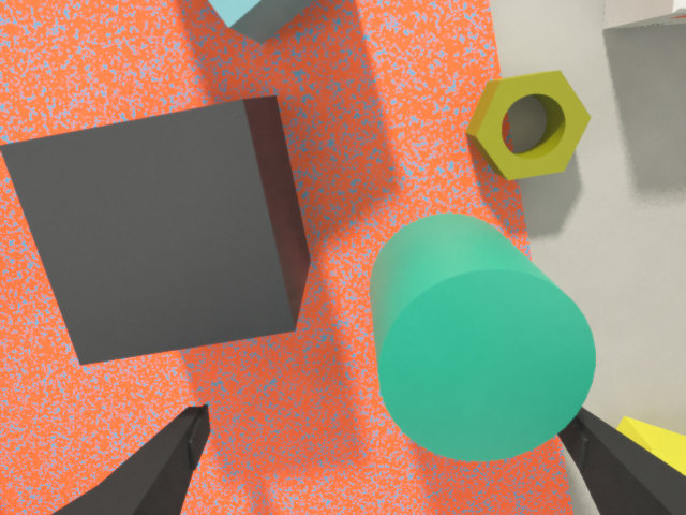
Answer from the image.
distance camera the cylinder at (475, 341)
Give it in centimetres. It's about 11.4 centimetres away.
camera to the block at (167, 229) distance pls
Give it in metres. Approximately 0.108 metres.
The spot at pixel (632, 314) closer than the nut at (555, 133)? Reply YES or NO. NO
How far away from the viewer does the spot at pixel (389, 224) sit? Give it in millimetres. Approximately 159 millimetres.
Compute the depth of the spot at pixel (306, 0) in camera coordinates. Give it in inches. The spot at pixel (306, 0) sits about 5.2 inches away.
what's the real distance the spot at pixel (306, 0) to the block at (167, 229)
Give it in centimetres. The distance is about 6.9 centimetres.
